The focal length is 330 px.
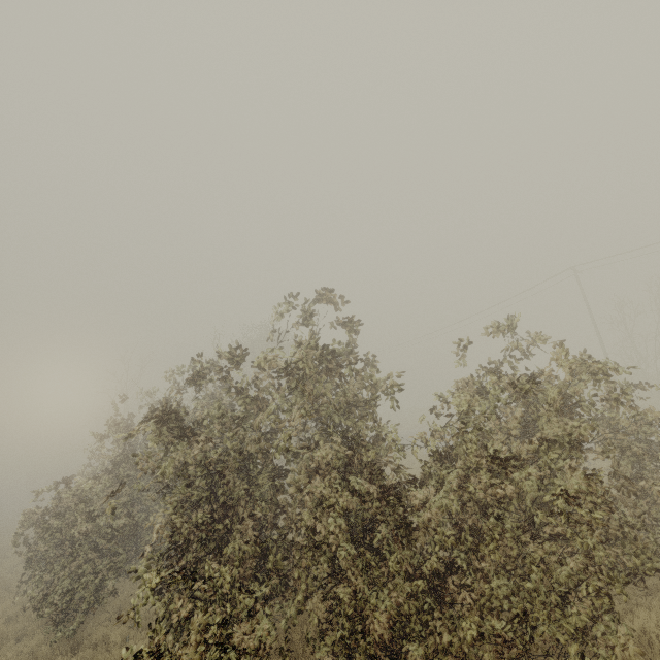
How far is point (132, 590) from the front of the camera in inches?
447

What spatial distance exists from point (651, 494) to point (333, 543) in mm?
6713

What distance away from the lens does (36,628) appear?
10266 mm

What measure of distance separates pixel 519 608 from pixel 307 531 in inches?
130

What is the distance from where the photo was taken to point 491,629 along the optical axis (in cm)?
469

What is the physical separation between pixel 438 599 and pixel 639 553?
320 centimetres

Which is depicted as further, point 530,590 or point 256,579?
point 256,579

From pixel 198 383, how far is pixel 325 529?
4236 mm

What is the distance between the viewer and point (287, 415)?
6785mm

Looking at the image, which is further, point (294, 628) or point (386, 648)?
point (294, 628)

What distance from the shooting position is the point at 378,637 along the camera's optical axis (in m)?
4.68

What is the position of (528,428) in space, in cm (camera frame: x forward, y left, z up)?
(650, -391, -194)

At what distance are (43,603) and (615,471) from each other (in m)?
14.1

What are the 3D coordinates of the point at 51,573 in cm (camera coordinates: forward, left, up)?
(950, 803, -702)

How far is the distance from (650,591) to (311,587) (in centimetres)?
703

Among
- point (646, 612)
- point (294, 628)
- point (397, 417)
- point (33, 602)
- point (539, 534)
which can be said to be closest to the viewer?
point (539, 534)

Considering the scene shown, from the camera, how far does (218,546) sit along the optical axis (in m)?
6.52

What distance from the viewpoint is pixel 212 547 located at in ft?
21.2

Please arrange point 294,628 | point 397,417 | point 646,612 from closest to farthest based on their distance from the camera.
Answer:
point 646,612, point 294,628, point 397,417

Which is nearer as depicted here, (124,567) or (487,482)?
(487,482)

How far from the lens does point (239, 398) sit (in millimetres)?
7441

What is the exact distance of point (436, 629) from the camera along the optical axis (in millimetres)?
4656

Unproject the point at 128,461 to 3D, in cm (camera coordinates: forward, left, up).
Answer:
(1155, 706, -460)
